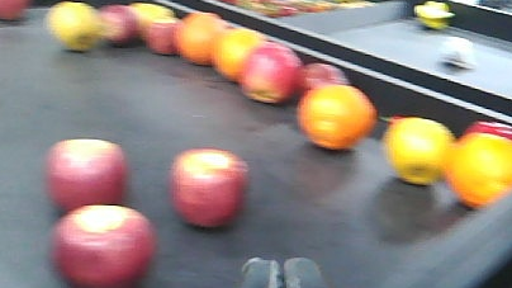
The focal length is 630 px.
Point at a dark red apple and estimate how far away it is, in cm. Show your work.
Position in the image: (274, 69)
Edges: (271, 42), (271, 103)
Size in the image = 103 - 42 = 61 px
Physical size ≈ 9.8 cm
Depth = focal length × physical size / size in the image = 630 × 9.8 / 61 = 101.2 cm
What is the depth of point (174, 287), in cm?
55.6
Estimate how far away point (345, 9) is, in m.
1.59
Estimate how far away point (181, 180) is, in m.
0.62
